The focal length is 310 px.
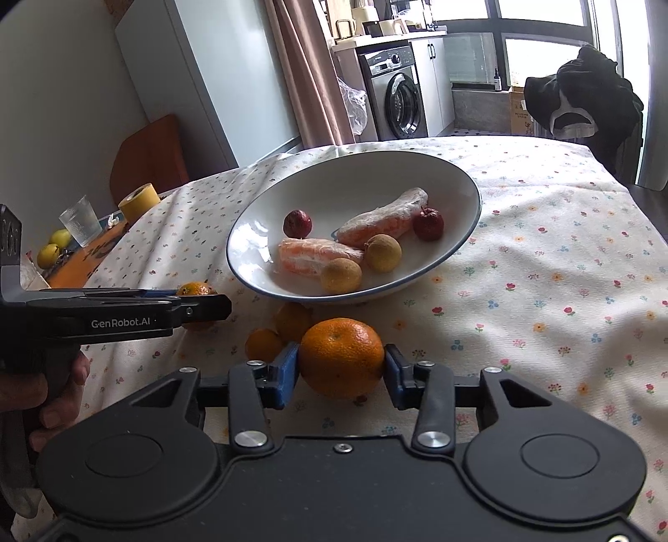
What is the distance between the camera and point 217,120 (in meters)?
0.873

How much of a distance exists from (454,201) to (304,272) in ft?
0.428

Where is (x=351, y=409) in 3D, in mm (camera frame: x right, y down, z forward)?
(5, 73, 159)

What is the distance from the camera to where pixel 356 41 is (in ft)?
3.950

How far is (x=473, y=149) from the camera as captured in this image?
0.364 m

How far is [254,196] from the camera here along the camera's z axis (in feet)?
1.285

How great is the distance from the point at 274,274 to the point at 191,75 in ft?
3.083

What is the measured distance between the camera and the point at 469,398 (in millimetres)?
87

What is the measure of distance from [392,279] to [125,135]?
4.703 ft

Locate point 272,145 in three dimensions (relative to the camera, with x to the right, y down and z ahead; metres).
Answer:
(-0.263, -0.486, 1.077)

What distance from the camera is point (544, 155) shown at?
31.6cm

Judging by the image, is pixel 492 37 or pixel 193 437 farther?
pixel 492 37

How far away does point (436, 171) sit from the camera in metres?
0.264

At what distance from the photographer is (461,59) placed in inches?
81.85

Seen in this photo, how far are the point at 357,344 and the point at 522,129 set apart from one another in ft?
7.982

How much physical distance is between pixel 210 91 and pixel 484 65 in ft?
7.744

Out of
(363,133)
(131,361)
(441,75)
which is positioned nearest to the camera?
(131,361)

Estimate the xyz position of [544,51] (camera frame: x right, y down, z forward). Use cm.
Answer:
(162.2, -179.6, 160.5)

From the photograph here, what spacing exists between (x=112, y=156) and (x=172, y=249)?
1.148 meters

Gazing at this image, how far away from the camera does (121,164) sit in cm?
100.7

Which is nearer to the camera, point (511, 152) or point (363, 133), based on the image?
point (511, 152)

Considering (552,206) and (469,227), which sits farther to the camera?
(552,206)

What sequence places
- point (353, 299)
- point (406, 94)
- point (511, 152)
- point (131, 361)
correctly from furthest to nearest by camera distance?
point (406, 94) → point (511, 152) → point (131, 361) → point (353, 299)
